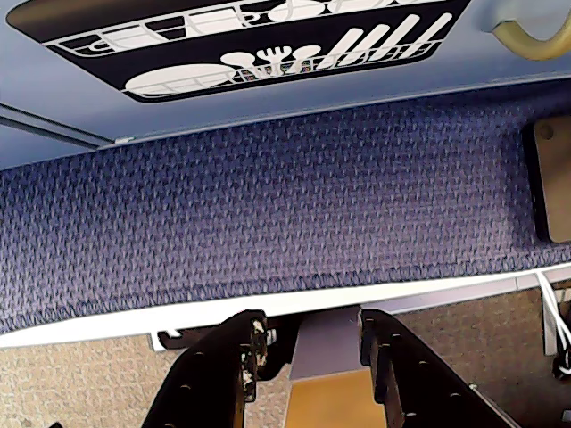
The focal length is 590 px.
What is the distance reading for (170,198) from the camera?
0.310 meters

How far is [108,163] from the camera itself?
308 mm

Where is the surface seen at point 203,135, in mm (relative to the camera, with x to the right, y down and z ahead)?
(-54, -40, 309)

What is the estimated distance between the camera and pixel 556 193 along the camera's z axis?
30.1cm

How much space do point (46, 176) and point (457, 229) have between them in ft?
0.733

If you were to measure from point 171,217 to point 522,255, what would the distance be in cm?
19.3

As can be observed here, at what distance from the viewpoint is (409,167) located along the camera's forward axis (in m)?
0.310

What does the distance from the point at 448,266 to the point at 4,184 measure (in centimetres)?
24.6

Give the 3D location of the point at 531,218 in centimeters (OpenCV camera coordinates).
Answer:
(12.3, 0.4, 31.3)

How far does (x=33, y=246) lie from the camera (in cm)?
31.2

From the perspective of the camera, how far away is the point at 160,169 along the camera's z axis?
308 millimetres

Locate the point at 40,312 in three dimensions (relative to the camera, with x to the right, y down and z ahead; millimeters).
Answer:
(-149, 57, 317)

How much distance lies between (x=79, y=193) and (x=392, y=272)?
0.570 feet

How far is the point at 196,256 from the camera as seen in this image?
12.31 inches

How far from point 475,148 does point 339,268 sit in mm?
97

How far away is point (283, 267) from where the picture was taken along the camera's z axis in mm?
314

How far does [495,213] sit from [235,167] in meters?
0.142

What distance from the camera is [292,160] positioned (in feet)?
1.014
